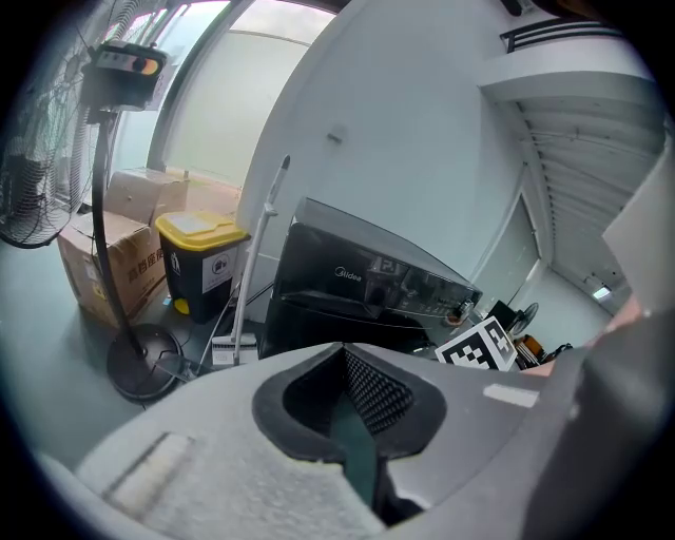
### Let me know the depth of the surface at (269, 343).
304mm.

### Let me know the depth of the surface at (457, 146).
866mm.

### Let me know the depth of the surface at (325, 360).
88mm.

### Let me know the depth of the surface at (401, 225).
1068mm.

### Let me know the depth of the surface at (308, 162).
780mm.

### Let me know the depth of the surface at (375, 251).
248mm.

